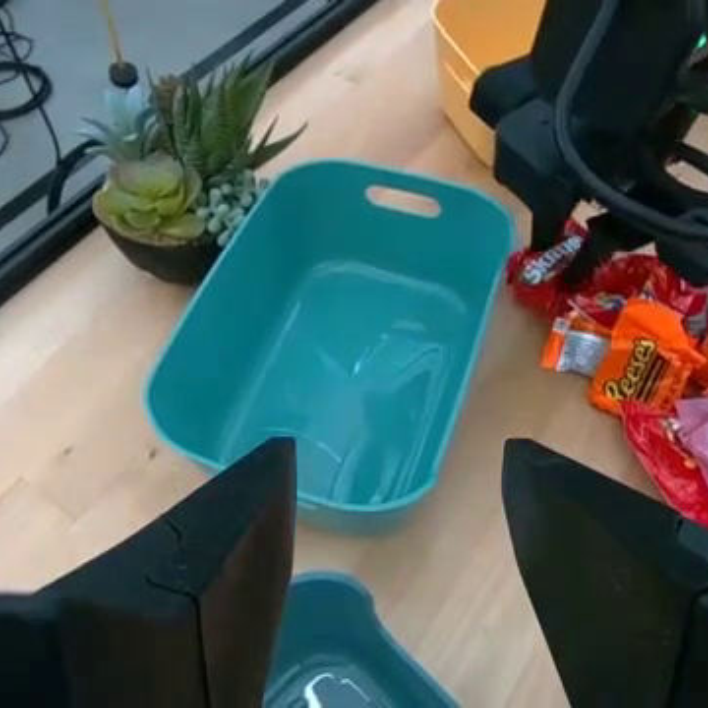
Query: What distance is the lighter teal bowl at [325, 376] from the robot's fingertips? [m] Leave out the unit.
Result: 0.281
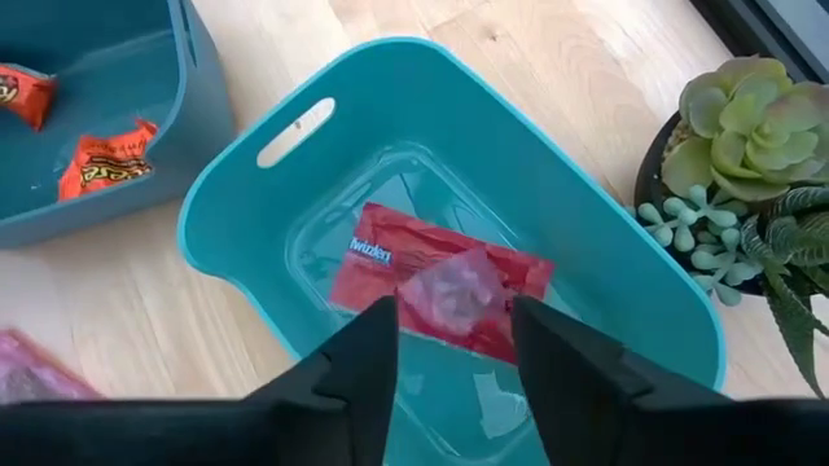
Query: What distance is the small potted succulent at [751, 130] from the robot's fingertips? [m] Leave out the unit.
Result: 0.156
